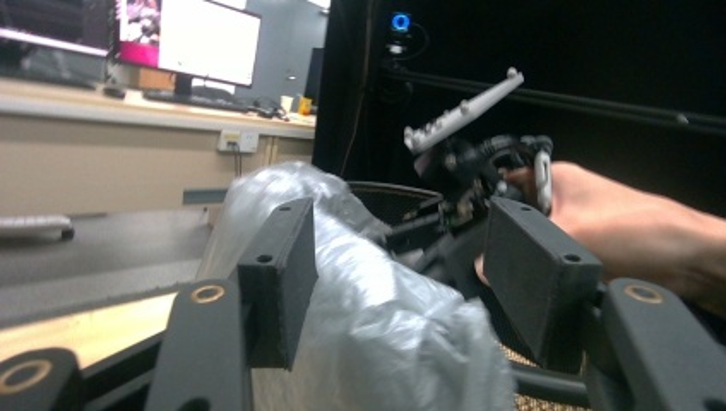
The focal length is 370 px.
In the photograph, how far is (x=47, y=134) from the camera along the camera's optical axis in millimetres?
1180

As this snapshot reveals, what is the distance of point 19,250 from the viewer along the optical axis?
1.570 metres

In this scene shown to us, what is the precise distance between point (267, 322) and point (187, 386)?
29mm

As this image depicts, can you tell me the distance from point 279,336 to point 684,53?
1.210 meters

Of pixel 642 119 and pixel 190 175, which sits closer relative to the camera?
pixel 642 119

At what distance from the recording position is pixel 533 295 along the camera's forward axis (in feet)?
0.266

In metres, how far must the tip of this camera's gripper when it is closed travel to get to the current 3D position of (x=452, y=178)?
0.124

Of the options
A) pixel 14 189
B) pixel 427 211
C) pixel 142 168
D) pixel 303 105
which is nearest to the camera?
pixel 427 211

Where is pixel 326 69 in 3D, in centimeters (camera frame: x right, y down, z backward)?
(-14.7, -53.1, -144.7)

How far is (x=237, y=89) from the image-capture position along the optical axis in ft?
6.410

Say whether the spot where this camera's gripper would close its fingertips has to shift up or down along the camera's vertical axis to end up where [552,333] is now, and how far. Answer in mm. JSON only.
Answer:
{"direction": "down", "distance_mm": 19}

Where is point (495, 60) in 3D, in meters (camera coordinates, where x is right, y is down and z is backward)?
(0.443, -0.487, -1.246)

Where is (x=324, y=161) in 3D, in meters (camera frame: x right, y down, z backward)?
(-0.169, -0.187, -1.594)

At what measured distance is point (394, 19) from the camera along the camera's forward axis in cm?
148.2

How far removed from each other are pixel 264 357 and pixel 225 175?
1662 millimetres

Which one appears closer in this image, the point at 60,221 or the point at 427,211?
the point at 427,211

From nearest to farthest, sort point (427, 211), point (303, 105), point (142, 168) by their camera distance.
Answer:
point (427, 211), point (142, 168), point (303, 105)

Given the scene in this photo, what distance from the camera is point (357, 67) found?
1.500m

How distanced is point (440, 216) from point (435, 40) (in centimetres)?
135.0

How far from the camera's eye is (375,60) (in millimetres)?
1496

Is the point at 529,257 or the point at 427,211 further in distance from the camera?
the point at 427,211

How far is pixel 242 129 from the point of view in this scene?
1.587m

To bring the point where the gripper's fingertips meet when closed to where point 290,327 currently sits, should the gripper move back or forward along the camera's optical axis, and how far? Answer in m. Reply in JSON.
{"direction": "back", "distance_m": 0.030}

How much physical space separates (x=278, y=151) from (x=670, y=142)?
143.2 centimetres

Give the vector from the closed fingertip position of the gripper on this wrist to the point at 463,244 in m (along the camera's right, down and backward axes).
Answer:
(0.046, 0.014, -0.095)

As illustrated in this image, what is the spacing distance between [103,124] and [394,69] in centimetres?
108.6

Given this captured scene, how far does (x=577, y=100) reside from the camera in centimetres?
105.0
